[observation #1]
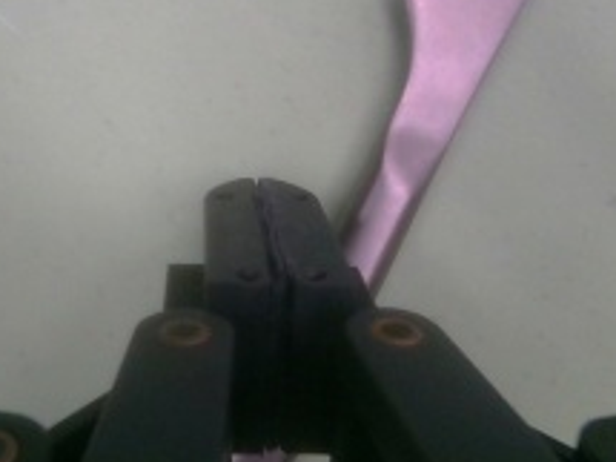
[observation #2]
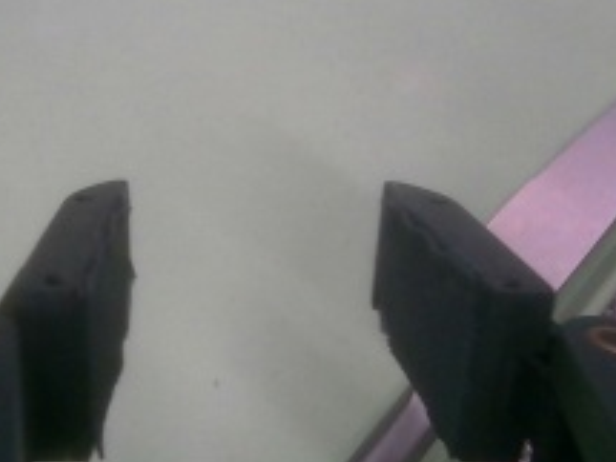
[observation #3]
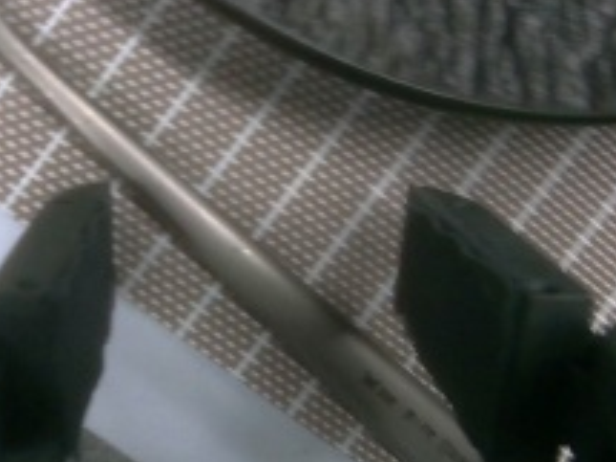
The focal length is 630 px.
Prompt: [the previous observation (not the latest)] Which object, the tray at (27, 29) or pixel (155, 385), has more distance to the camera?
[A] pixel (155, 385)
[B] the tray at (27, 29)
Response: B

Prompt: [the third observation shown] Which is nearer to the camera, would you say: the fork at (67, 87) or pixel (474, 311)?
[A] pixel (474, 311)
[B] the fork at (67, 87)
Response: A

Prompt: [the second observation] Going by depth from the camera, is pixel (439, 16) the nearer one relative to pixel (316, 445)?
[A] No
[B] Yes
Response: A

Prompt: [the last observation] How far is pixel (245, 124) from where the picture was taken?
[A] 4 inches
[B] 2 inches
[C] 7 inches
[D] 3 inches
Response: A

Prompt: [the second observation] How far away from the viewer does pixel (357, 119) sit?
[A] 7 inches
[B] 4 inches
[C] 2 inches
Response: A

